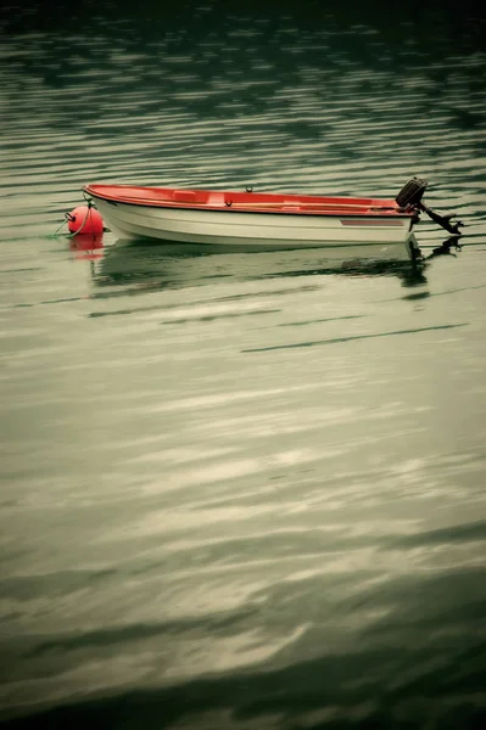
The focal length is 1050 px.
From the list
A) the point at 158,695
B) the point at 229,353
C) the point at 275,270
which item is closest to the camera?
the point at 158,695

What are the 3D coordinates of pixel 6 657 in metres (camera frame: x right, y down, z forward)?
(-1.77, 2.19, 7.86)

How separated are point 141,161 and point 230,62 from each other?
25.7 m

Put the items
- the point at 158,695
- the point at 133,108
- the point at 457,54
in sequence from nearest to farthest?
the point at 158,695 → the point at 133,108 → the point at 457,54

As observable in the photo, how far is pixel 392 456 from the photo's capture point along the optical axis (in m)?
11.2

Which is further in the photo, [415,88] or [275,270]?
[415,88]

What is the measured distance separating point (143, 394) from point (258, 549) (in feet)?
14.5

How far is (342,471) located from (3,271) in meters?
11.2

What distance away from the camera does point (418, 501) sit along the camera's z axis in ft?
33.3

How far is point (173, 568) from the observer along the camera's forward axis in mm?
9055

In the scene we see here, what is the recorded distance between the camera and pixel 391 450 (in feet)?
37.2

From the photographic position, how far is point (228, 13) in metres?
79.2

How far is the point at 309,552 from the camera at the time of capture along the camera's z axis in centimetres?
923

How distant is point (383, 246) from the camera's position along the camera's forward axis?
2070 centimetres

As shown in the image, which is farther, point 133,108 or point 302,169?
point 133,108

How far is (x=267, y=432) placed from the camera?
11930mm

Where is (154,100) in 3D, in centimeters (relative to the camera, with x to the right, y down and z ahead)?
(-377, -1124, 4462)

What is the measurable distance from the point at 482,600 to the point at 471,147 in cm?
2537

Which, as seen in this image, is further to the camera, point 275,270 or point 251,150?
point 251,150

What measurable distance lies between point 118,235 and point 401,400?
34.5 feet

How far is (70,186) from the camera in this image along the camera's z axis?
2781 cm

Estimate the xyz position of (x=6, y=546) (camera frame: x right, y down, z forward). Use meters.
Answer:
(-2.15, 1.66, 9.57)

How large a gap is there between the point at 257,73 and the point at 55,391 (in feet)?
133
